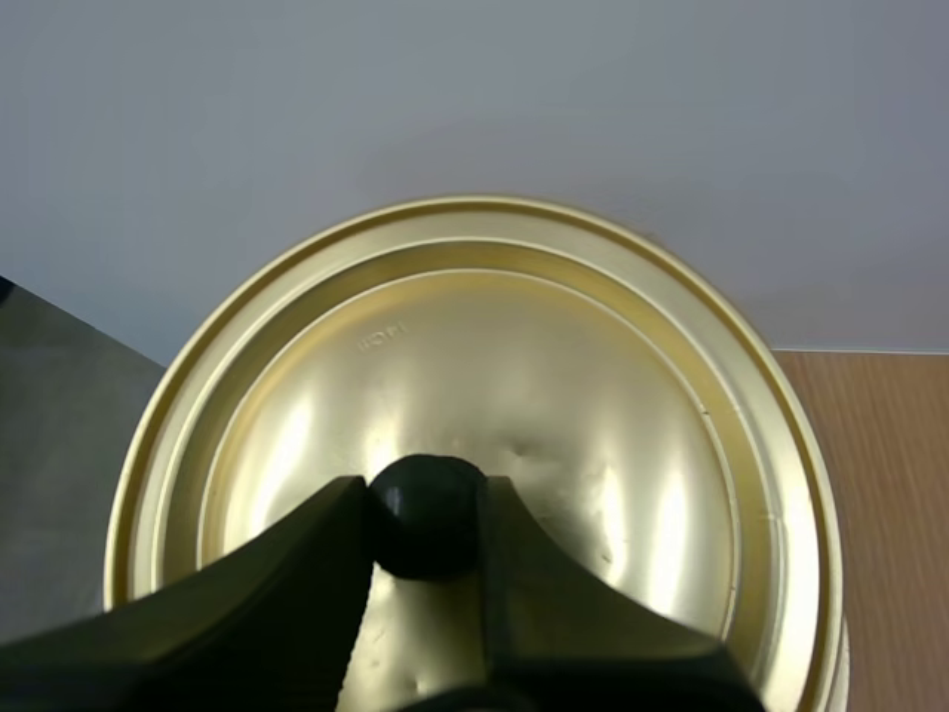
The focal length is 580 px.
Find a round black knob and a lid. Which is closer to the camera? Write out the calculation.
Round black knob: pixel (423, 511), depth ≈ 11.7 cm
Lid: pixel (519, 337), depth ≈ 15.8 cm
Depths: 11.7 < 15.8
Closer to the camera: round black knob
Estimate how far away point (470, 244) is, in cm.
15.9
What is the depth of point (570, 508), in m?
0.143
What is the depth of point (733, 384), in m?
0.139
